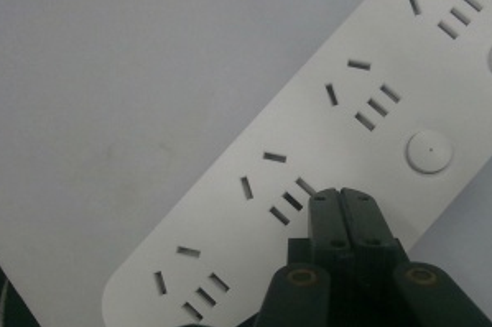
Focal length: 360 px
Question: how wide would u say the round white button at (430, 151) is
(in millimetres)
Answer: 14 millimetres

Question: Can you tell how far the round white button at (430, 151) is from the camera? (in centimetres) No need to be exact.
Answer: 12 centimetres

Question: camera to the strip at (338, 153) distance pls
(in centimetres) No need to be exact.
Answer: 12 centimetres

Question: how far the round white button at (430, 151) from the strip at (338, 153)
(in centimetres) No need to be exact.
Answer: 3 centimetres

